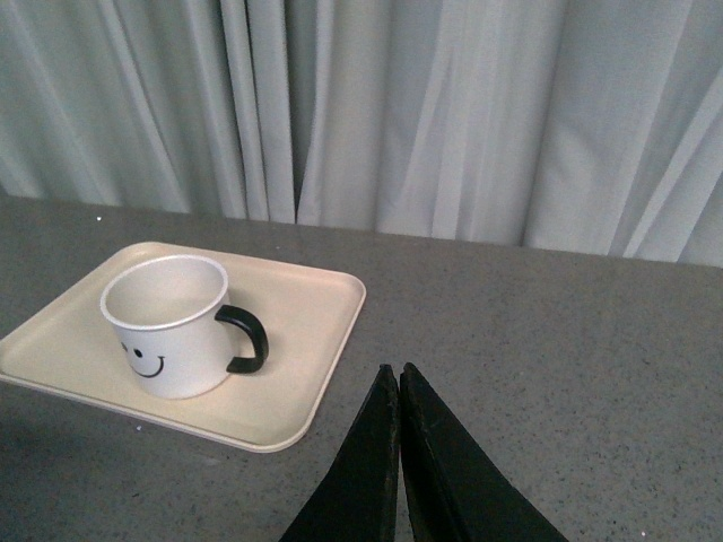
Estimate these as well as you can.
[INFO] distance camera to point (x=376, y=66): 18.9 in.
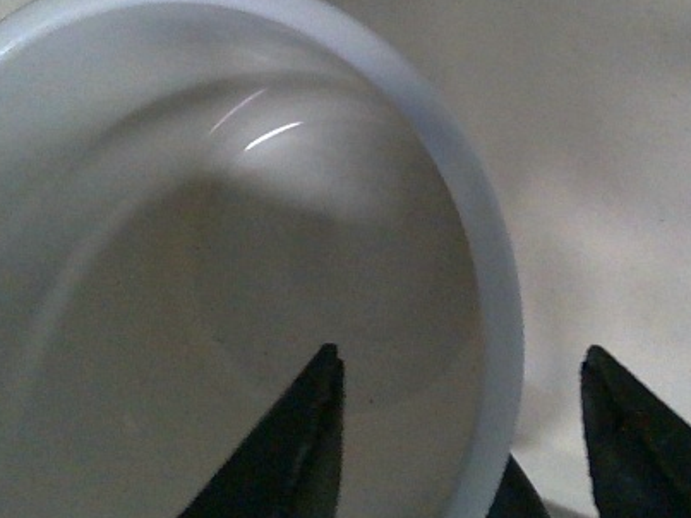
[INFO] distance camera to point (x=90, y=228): 5.1 in.
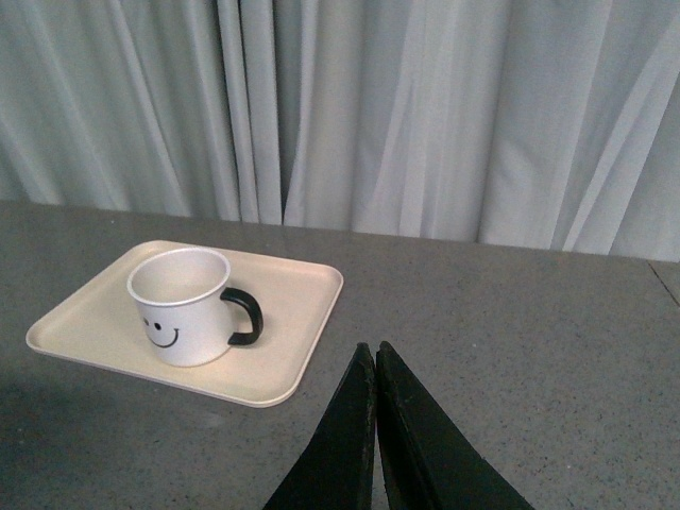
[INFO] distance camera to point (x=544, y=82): 18.5 in.
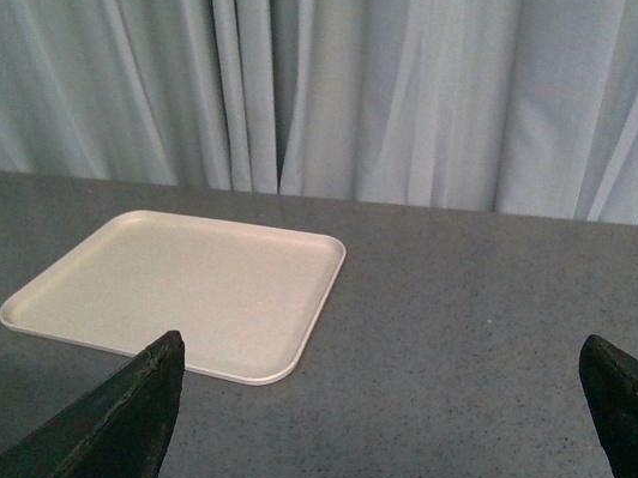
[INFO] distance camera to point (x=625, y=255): 21.3 in.
